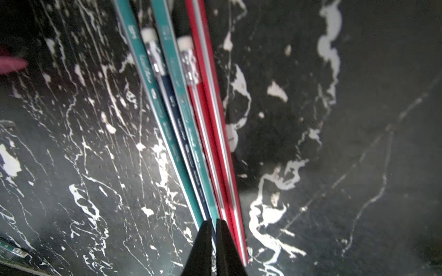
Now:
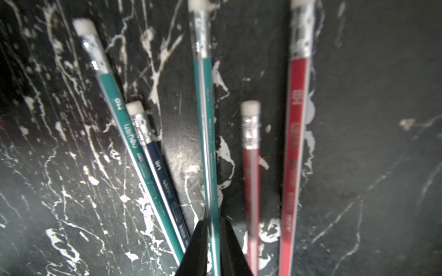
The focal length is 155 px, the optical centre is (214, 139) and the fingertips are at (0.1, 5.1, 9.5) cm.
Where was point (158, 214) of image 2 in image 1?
[173, 160]
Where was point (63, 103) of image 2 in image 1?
[81, 42]
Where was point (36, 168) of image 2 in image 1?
[58, 119]
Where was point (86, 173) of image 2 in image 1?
[104, 121]
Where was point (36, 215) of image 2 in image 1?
[60, 170]
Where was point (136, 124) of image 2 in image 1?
[151, 53]
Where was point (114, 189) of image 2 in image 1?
[131, 137]
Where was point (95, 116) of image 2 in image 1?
[111, 53]
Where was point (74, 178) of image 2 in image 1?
[93, 127]
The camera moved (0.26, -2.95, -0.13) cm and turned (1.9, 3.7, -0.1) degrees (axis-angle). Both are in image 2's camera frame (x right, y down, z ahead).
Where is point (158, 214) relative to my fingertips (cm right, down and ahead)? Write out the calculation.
Same point in image 1: (173, 160)
Lens distortion: small
Corrected for the turn = (173, 160) rotated by (-1.9, -3.7, 0.1) degrees = (162, 166)
Shift in y = 166 − 214 = -48 px
Pixels from centre = 166 − 139 = 27 px
Depth = (focal length × move down − pixels from centre × move ahead) ÷ shift = (155 × (-2.95) − 27 × (-0.13)) ÷ (-48) = (-457.25 − (-3.51)) ÷ (-48) = -453.74 ÷ (-48) = 9.5 cm
Right of the camera ≈ -3.4 cm
Down from the camera ≈ 4.2 cm
From the fingertips = (right, down, depth) − fingertips = (-3.4, 4.2, 9.5) − (0.1, 5.1, 9.5) = (-3.5, -0.9, 0.0) cm
Would the fingertips close on that exact spot? maybe
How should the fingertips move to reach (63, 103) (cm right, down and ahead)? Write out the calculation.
Same point in image 1: (81, 42)
Lens distortion: small
Corrected for the turn = (81, 42) rotated by (-1.9, -3.7, 0.1) degrees = (66, 43)
Shift in y = 43 − 103 = -60 px
Pixels from centre = 43 − 139 = -96 px
Depth = (focal length × move down − pixels from centre × move ahead) ÷ shift = (155 × (-2.95) − (-96) × (-0.13)) ÷ (-60) = (-457.25 − 12.48) ÷ (-60) = -469.73 ÷ (-60) = 7.8 cm
Right of the camera = (x − centre x) × depth ÷ focal length = (63 − 214) × 7.8 ÷ 155 = -7.6 cm
Down from the camera = (y − centre y) × depth ÷ focal length = (103 − 139) × 7.8 ÷ 155 = -1.8 cm
From the fingertips = (right, down, depth) − fingertips = (-7.6, -1.8, 7.8) − (0.1, 5.1, 9.5) = (-7.7, -6.9, -1.7) cm
Would the fingertips close on that exact spot? no
